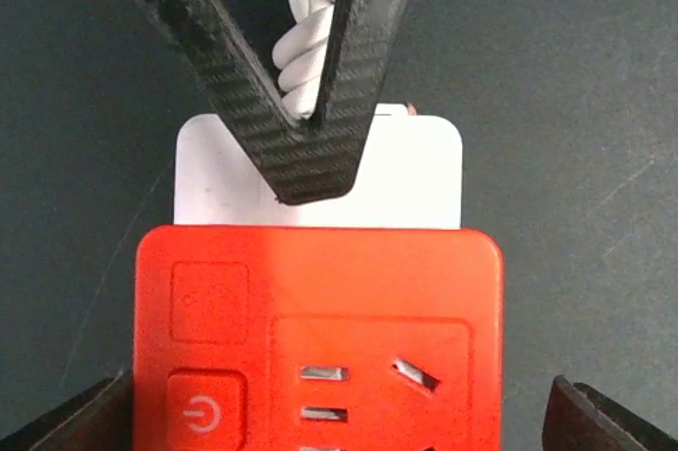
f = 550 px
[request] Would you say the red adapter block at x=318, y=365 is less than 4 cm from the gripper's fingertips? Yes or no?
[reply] yes
